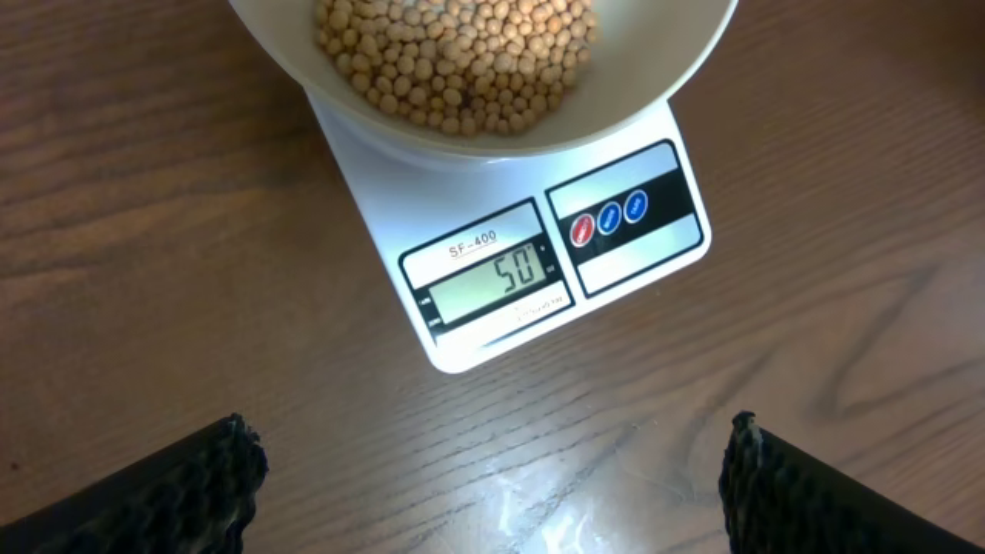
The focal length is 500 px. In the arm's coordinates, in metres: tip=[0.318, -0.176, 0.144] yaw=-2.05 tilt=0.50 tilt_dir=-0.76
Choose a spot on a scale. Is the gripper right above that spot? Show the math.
Scale: at (525, 239)
Going straight down, the gripper lands at: (449, 358)
Offset right in the picture ≈ 0.034 m
Offset up in the picture ≈ 0.055 m
Picture right, in the arm's axes = (cos(yaw), sin(yaw)) = (cos(-2.05), sin(-2.05)) = (-0.461, -0.887)
Picture up, in the arm's axes = (-sin(yaw), cos(yaw)) = (0.887, -0.461)
Move = offset right × picture right + offset up × picture up = 0.034 × (-0.461, -0.887) + 0.055 × (0.887, -0.461) = (0.033, -0.056) m
Goal = tip + move = (0.318, -0.176) + (0.033, -0.056) = (0.351, -0.232) m
Length of the move = √(0.033² + (-0.056)²) = 0.065 m
Lined up (within 0.02 m)? 0.065 ≥ 0.02, so no
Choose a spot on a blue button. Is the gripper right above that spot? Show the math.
Blue button: at (637, 202)
Going straight down, the gripper lands at: (449, 358)
Offset right in the picture ≈ 0.089 m
Offset up in the picture ≈ 0.073 m
Picture right, in the arm's axes = (cos(yaw), sin(yaw)) = (cos(-2.05), sin(-2.05)) = (-0.461, -0.887)
Picture up, in the arm's axes = (-sin(yaw), cos(yaw)) = (0.887, -0.461)
Move = offset right × picture right + offset up × picture up = 0.089 × (-0.461, -0.887) + 0.073 × (0.887, -0.461) = (0.024, -0.113) m
Goal = tip + move = (0.318, -0.176) + (0.024, -0.113) = (0.342, -0.289) m
Length of the move = √(0.024² + (-0.113)²) = 0.116 m
Lined up (within 0.02 m)? 0.116 ≥ 0.02, so no
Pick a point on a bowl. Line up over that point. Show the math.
Bowl: at (662, 33)
Going straight down, the gripper lands at: (449, 358)
Offset right in the picture ≈ 0.072 m
Offset up in the picture ≈ 0.124 m
Picture right, in the arm's axes = (cos(yaw), sin(yaw)) = (cos(-2.05), sin(-2.05)) = (-0.461, -0.887)
Picture up, in the arm's axes = (-sin(yaw), cos(yaw)) = (0.887, -0.461)
Move = offset right × picture right + offset up × picture up = 0.072 × (-0.461, -0.887) + 0.124 × (0.887, -0.461) = (0.077, -0.121) m
Goal = tip + move = (0.318, -0.176) + (0.077, -0.121) = (0.395, -0.297) m
Length of the move = √(0.077² + (-0.121)²) = 0.143 m
Lined up already (within 0.02 m)? 0.143 ≥ 0.02, so no
